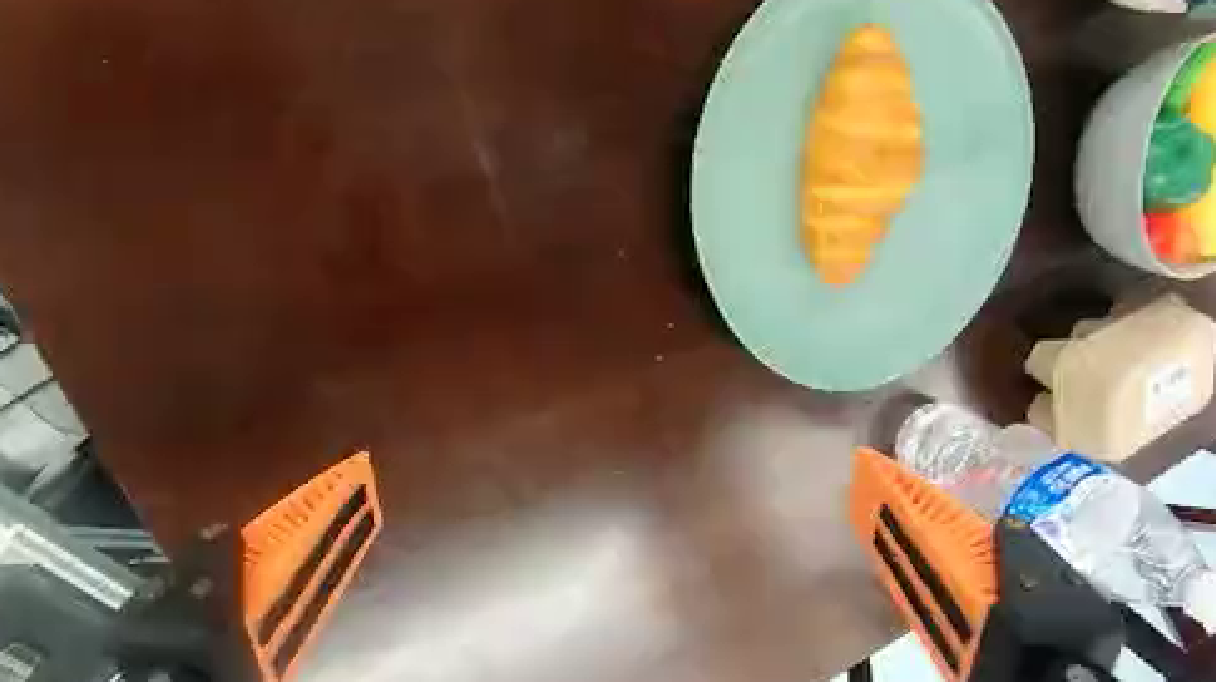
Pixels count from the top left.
Give three numbers, x, y, z, in cm: the position of the croissant relative to the camera, with axes x right, y down, z forward. (13.9, -10.4, 33.1)
